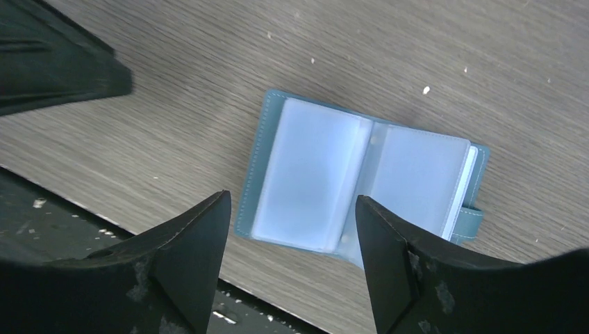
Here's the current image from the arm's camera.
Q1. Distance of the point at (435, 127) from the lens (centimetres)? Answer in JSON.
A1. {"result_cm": 20.8}

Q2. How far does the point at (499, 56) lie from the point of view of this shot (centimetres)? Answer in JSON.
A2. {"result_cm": 20.1}

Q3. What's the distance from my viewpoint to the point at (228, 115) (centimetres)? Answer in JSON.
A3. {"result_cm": 21.3}

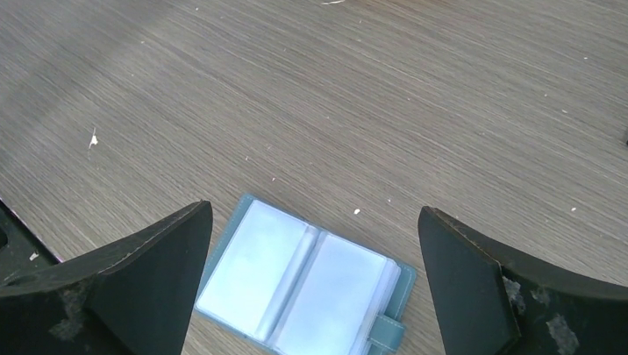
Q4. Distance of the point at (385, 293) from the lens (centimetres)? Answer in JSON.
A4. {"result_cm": 27.9}

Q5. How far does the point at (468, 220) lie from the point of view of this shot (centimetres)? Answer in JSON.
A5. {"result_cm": 30.8}

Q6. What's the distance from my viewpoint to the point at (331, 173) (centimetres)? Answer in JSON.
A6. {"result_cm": 33.9}

